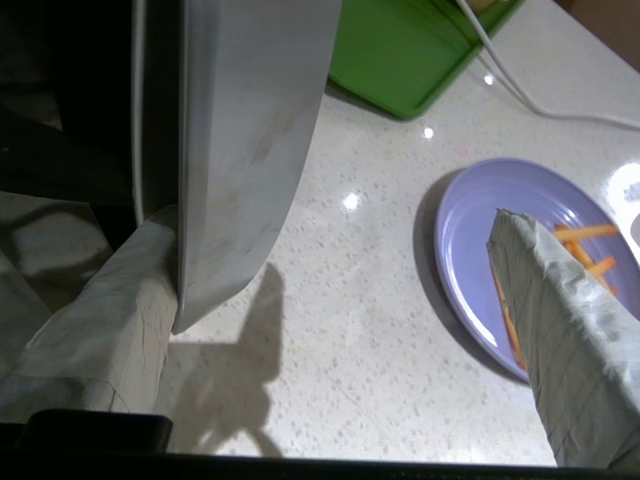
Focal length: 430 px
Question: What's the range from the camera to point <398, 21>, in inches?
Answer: 17.8in from the camera.

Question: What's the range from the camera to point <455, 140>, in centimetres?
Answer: Close to 40.9cm.

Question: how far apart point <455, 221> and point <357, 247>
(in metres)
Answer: Approximately 0.088m.

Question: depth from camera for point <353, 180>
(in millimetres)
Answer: 358mm from the camera.

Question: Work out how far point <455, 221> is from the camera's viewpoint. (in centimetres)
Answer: 35.5cm or so.

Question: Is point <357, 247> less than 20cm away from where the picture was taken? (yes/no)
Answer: No

